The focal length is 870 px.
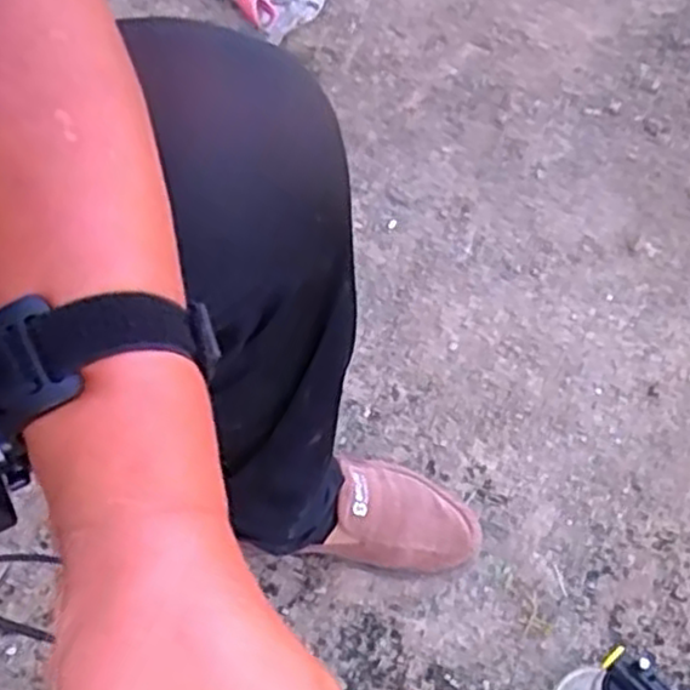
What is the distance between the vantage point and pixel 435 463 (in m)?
0.844

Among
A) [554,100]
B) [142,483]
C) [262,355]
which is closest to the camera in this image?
[142,483]

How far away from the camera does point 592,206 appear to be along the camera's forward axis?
1.045m

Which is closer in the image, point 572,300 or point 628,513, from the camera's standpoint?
point 628,513

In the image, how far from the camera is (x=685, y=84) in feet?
3.829

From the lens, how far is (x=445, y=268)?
99.9cm

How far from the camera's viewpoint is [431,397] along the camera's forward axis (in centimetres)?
88.8

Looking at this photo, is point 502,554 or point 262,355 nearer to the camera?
point 262,355

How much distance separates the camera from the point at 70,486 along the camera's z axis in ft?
0.882

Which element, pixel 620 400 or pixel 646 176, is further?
pixel 646 176

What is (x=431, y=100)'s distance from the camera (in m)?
1.183

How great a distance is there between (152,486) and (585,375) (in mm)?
710

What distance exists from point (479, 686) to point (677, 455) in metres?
0.307

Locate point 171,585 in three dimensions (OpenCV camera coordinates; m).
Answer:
(-0.049, 0.068, 0.242)

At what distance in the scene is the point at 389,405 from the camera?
2.899 ft

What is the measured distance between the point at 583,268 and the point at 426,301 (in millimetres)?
184

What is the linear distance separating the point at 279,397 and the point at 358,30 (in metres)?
0.893

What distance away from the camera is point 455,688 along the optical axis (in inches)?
27.85

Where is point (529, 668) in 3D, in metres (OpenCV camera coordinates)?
(0.159, 0.279, 0.715)

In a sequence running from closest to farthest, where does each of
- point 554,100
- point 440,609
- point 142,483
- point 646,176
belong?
point 142,483 → point 440,609 → point 646,176 → point 554,100

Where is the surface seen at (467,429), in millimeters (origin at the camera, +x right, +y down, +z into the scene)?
(124, 86, 862)

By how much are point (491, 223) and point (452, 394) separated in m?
0.255

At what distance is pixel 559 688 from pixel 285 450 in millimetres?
336
